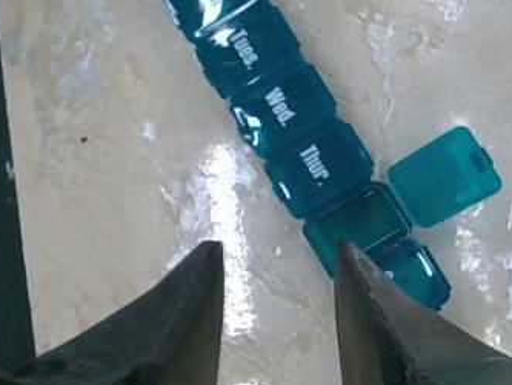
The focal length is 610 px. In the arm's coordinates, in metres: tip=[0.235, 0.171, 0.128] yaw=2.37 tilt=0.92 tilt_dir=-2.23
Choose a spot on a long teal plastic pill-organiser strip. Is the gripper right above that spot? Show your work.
Long teal plastic pill-organiser strip: at (280, 102)
Going straight down, the gripper lands at: (316, 234)
Gap right in the image ≈ -0.015 m
Gap up in the image ≈ 0.054 m
Image right, in the arm's axes = (cos(yaw), sin(yaw)) = (cos(2.37), sin(2.37)) = (-0.717, 0.697)
Image up, in the arm's axes = (-sin(yaw), cos(yaw)) = (-0.697, -0.717)
Move = gap right × image right + gap up × image up = -0.015 × (-0.717, 0.697) + 0.054 × (-0.697, -0.717) = (-0.027, -0.049) m
Goal = tip + move = (0.235, 0.171) + (-0.027, -0.049) = (0.208, 0.122) m
Length of the move = √((-0.027)² + (-0.049)²) = 0.056 m
Lined up (within 0.02 m)? 0.056 ≥ 0.02, so no
